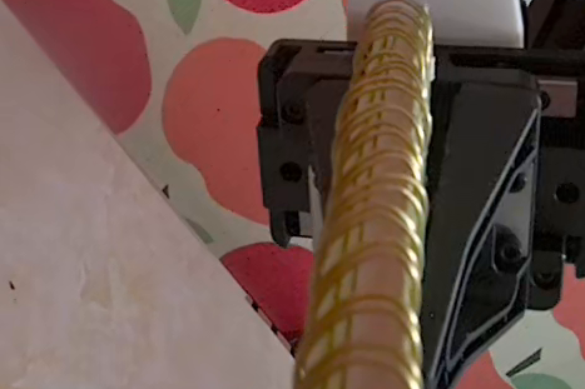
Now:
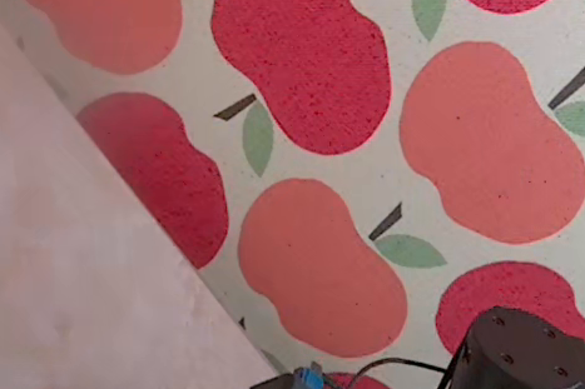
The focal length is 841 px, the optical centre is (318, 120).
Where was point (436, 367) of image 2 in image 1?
hidden
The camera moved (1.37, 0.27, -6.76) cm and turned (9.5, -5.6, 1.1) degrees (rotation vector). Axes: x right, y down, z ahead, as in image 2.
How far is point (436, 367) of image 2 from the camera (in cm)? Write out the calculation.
Same point in image 1: hidden, so can't triangulate
Depth by eye ≈ 82.5 cm
